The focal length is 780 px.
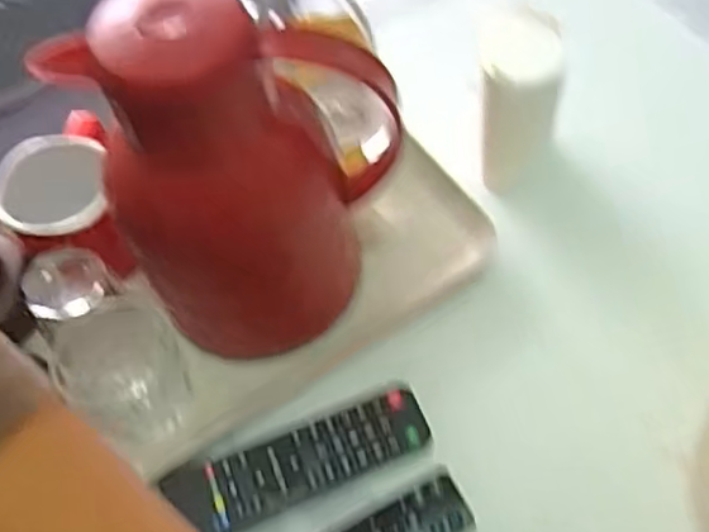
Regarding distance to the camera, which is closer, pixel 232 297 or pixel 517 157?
pixel 232 297

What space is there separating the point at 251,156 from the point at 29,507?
237 millimetres

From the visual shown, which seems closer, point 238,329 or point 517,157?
point 238,329

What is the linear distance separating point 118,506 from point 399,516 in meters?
0.296

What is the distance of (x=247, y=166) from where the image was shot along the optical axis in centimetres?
42.2

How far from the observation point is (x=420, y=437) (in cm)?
52.0

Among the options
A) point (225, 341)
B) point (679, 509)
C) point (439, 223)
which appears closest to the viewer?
point (679, 509)

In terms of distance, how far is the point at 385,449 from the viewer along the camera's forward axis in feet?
1.682

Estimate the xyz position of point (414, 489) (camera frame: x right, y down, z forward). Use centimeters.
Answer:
(3.9, 14.3, 50.5)

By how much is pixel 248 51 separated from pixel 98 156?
8.21 inches

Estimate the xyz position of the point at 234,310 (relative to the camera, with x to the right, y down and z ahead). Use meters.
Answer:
(-0.074, 0.028, 0.506)

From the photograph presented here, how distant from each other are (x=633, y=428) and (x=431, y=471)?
0.467ft

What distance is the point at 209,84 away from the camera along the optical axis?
1.290 ft

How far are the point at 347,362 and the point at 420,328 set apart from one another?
5.7 centimetres

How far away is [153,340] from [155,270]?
68mm

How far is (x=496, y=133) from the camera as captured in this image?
0.570 m

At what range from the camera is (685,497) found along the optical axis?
19.18 inches

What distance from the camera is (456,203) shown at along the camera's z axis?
0.602 meters

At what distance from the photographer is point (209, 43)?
387 millimetres

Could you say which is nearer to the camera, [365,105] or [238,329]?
[238,329]

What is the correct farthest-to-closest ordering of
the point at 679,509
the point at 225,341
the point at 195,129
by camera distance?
the point at 225,341 → the point at 679,509 → the point at 195,129

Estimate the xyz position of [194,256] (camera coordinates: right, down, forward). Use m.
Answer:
(-0.090, -0.006, 0.461)

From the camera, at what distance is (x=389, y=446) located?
0.514m
